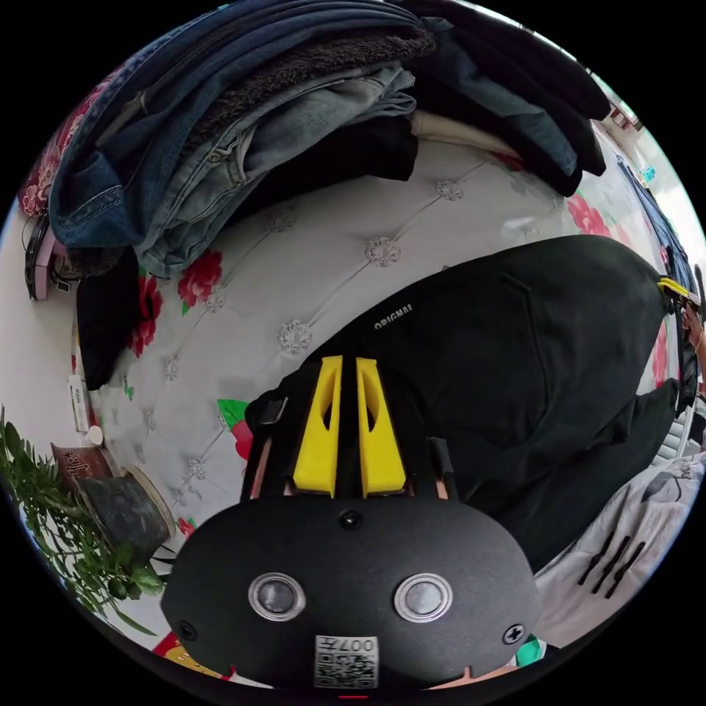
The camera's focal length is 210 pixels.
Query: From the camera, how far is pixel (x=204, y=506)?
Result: approximately 19.3 cm
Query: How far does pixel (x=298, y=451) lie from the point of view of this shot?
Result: approximately 6.9 cm
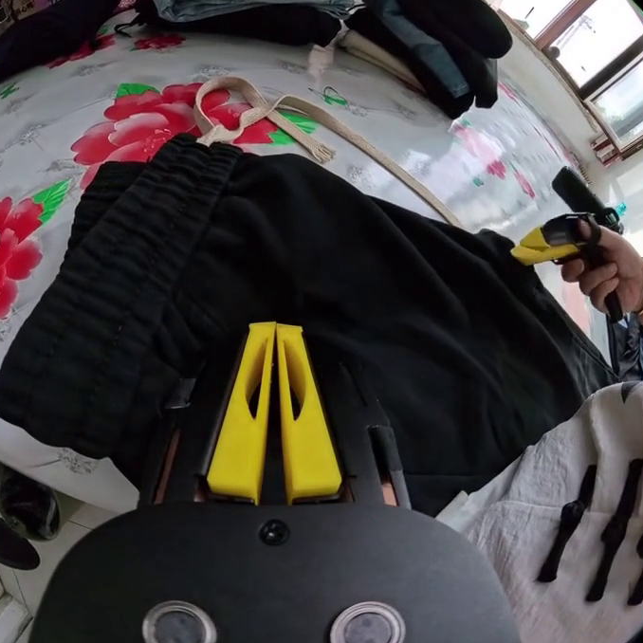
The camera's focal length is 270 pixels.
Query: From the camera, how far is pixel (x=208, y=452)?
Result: approximately 6.2 cm
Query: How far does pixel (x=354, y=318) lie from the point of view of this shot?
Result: approximately 16.7 cm
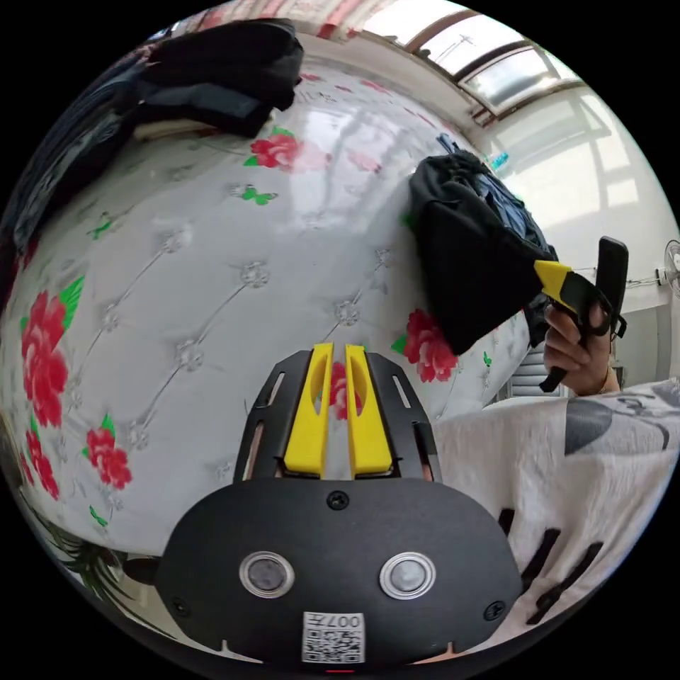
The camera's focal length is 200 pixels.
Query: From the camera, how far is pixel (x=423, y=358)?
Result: approximately 27.7 cm
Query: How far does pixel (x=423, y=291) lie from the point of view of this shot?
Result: approximately 31.0 cm
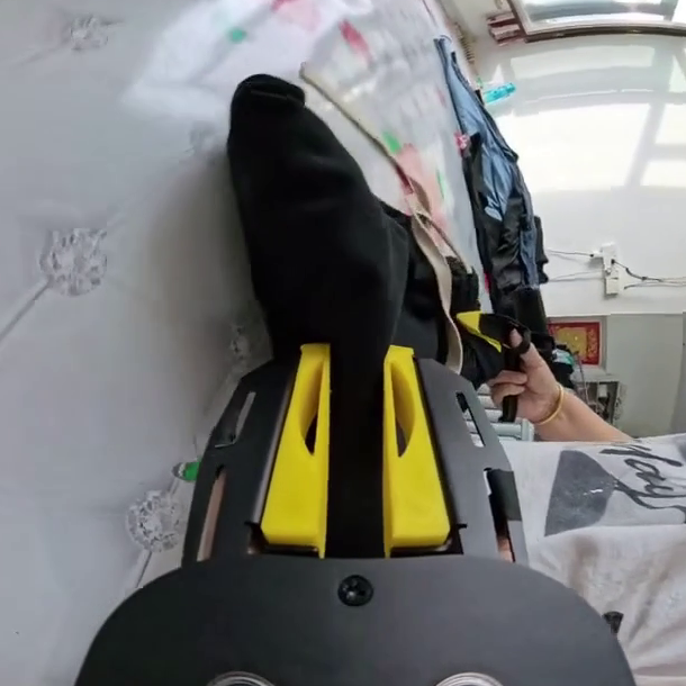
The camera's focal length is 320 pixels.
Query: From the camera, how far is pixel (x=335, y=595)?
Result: approximately 4.5 cm
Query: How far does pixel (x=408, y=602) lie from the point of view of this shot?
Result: approximately 4.3 cm
